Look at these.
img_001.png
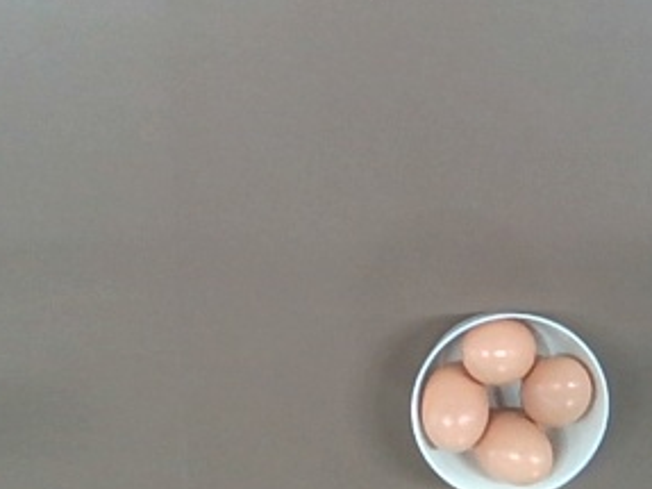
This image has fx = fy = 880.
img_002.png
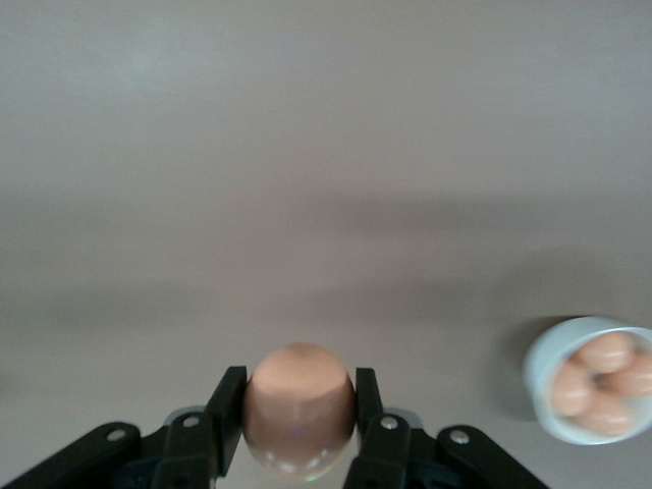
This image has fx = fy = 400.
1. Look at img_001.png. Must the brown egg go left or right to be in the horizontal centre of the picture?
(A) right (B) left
B
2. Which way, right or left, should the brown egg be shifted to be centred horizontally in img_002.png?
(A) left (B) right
A
